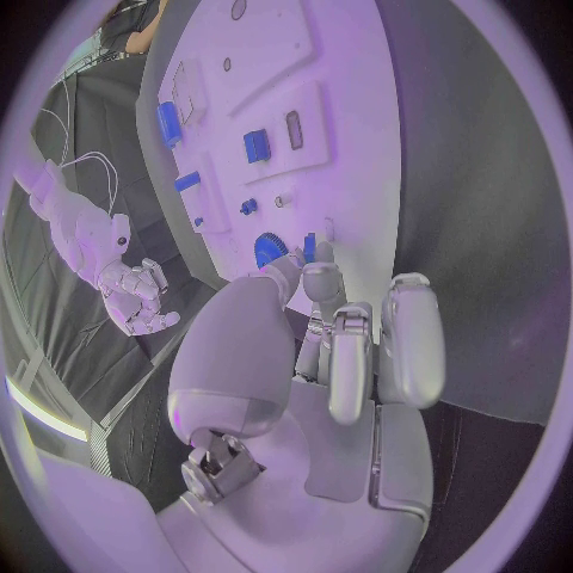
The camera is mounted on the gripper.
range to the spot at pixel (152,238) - 33.0 in
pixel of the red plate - not in frame
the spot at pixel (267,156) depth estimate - 5.1 in
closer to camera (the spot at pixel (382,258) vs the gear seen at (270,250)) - the spot at pixel (382,258)
